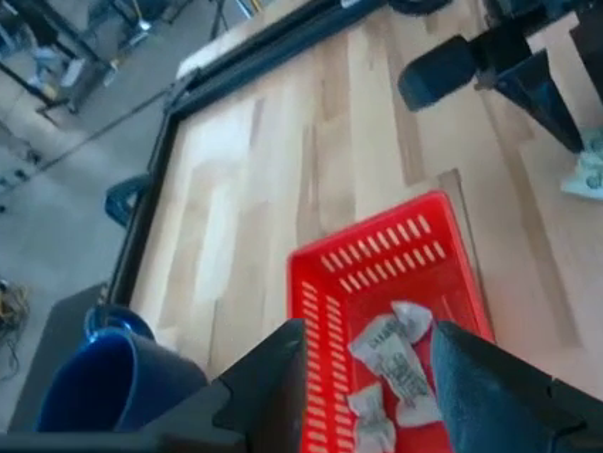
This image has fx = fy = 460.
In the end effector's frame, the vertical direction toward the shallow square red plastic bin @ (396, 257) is down.
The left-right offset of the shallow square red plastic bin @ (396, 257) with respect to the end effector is 3.4cm right.
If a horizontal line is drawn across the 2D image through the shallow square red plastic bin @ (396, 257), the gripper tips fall below it.
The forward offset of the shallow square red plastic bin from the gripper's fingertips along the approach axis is 19.0cm.
